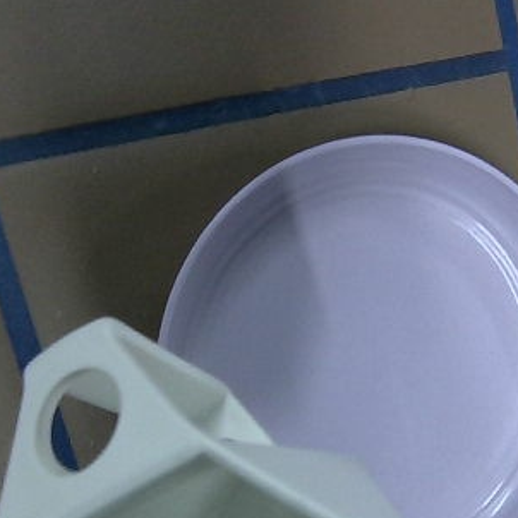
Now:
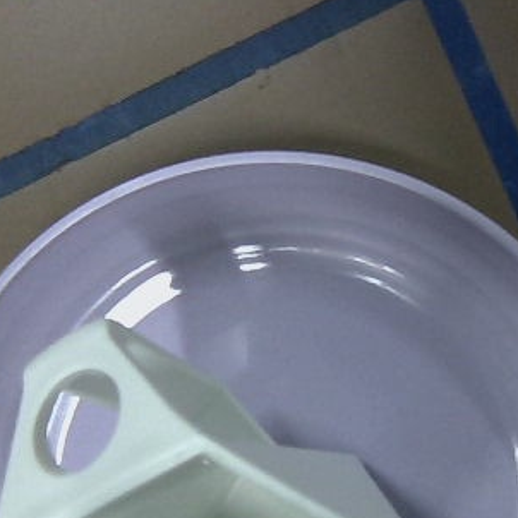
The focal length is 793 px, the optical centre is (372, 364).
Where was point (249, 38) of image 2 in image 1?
[407, 67]
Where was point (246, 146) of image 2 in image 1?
[391, 134]
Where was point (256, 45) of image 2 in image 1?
[411, 72]
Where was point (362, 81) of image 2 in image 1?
[467, 113]
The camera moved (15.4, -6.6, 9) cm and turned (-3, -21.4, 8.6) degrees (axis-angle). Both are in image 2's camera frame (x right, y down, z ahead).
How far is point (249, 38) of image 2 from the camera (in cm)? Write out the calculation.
Match in image 1: (407, 67)
Lens distortion: small
Corrected for the turn = (407, 67) rotated by (3, 21.4, -8.6) degrees = (671, -34)
Disparity in x = 671 - 249 = 422 px
Pixels from centre = 671 - 372 = 299 px
Depth = (focal length * move right - pixels from centre * move ahead) / disparity = (793 * 15.4 - 299 * 9) / 422 = (12212.2 - 2691) / 422 = 9521.2 / 422 = 22.6 cm
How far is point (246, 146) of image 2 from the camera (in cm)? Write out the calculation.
Match in image 1: (391, 134)
Lens distortion: small
Corrected for the turn = (391, 134) rotated by (3, 21.4, -8.6) degrees = (664, 45)
Disparity in x = 664 - 246 = 418 px
Pixels from centre = 664 - 372 = 292 px
Depth = (focal length * move right - pixels from centre * move ahead) / disparity = (793 * 15.4 - 292 * 9) / 418 = (12212.2 - 2628) / 418 = 9584.2 / 418 = 22.9 cm
